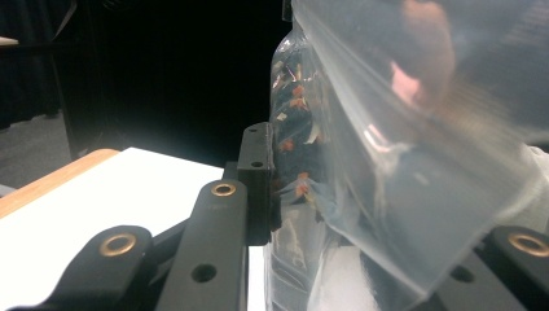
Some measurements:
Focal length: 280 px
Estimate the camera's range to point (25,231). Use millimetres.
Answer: 364
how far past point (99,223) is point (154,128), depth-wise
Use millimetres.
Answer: 948
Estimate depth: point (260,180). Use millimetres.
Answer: 87
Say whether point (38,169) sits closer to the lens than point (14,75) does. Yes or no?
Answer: yes
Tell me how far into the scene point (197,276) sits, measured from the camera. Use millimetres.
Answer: 53
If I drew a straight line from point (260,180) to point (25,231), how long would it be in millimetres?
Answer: 434
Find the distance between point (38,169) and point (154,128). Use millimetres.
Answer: 808
